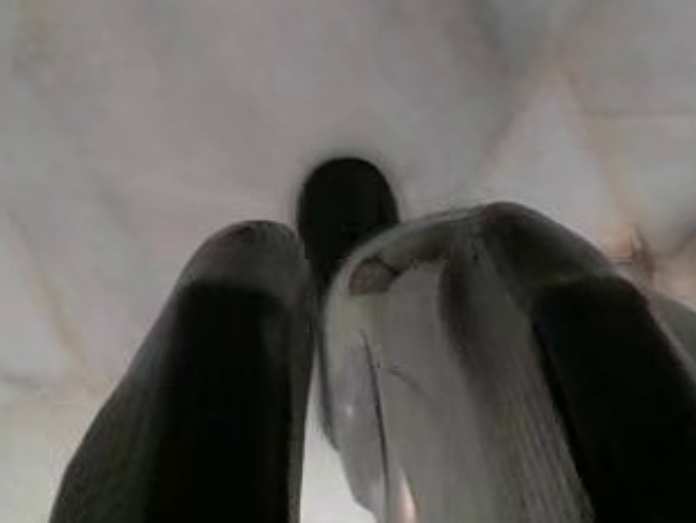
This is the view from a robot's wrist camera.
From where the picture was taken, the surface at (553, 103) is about 63.8 centimetres away.
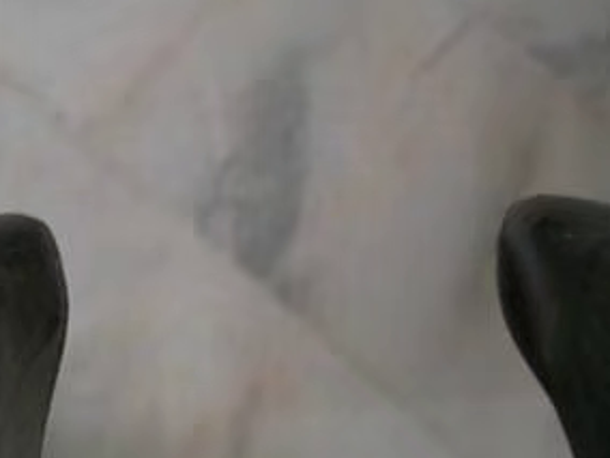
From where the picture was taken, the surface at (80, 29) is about 70.3 centimetres away.
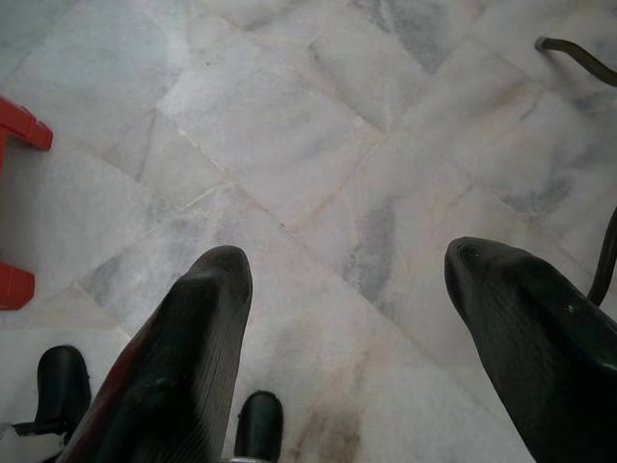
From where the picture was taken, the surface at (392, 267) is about 71.1 centimetres away.
